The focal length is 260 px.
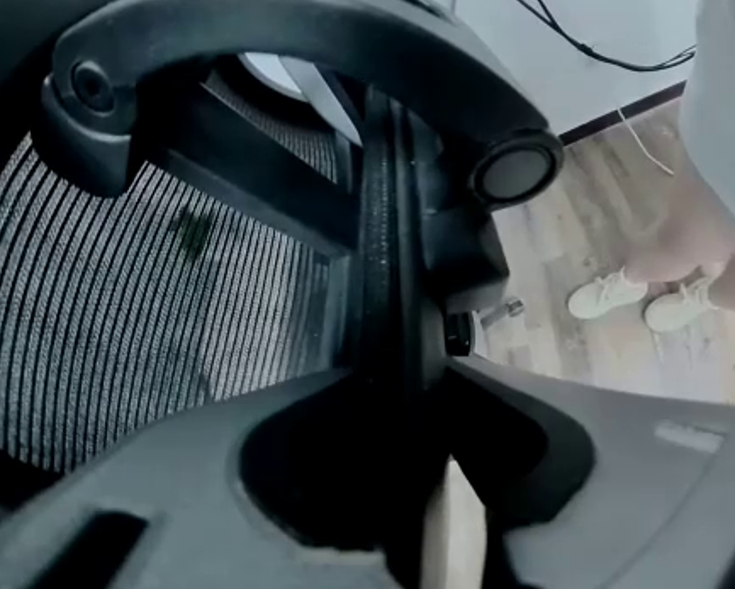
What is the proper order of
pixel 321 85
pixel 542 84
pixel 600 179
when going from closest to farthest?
pixel 321 85 < pixel 542 84 < pixel 600 179

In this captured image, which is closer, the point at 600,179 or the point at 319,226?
the point at 319,226

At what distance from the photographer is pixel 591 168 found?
78.1 centimetres

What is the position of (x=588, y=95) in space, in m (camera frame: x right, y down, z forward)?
(0.882, -0.758, 0.599)

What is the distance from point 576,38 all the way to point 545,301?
100.4 cm

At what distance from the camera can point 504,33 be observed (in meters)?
0.44

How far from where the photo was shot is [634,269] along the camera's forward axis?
2.113 feet

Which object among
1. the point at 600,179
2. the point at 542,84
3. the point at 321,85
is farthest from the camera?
the point at 600,179

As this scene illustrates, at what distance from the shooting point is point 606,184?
729 millimetres

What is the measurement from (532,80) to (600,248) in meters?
0.69

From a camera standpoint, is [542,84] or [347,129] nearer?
[347,129]

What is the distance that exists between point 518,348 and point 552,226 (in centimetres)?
54.5

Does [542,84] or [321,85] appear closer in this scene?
[321,85]

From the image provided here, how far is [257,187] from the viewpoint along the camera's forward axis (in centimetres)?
10.6

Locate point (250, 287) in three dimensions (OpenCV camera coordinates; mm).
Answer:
(-114, -4, 244)

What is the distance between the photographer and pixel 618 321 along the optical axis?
2.196ft

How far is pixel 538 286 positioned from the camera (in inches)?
36.49

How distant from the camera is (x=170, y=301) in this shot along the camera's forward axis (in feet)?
0.70

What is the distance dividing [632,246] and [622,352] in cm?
38.8

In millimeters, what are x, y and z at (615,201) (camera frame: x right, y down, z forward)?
(986, -326, 700)

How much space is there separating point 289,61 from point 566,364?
110.5cm

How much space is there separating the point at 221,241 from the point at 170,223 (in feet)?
0.18

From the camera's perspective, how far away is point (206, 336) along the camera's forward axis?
0.725ft
